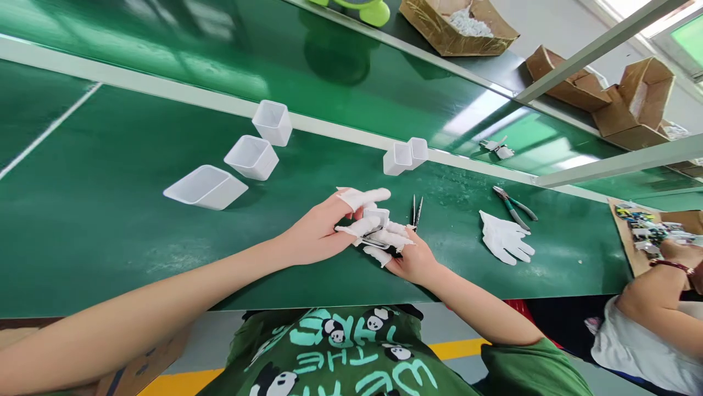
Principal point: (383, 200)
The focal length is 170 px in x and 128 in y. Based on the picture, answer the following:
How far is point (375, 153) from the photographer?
338 mm

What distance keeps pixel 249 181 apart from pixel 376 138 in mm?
229

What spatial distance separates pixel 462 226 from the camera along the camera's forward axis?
351mm

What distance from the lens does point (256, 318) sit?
1.081 feet

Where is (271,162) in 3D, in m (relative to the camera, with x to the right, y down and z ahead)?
(-0.164, -0.074, 0.251)

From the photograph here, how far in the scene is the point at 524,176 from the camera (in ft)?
1.577

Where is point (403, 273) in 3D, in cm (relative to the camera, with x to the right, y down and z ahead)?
(2.7, 13.1, 23.3)

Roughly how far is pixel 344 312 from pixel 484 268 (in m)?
0.272

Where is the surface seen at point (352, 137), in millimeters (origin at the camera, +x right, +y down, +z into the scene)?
(-56, -150, 309)

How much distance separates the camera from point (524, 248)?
1.244 feet

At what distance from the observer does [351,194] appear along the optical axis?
0.624 feet

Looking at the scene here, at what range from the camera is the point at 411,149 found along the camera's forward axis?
29.7 centimetres

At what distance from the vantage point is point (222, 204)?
0.219 m

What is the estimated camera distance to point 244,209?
0.245 metres

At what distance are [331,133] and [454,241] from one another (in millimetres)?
348

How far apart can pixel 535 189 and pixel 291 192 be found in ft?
1.972
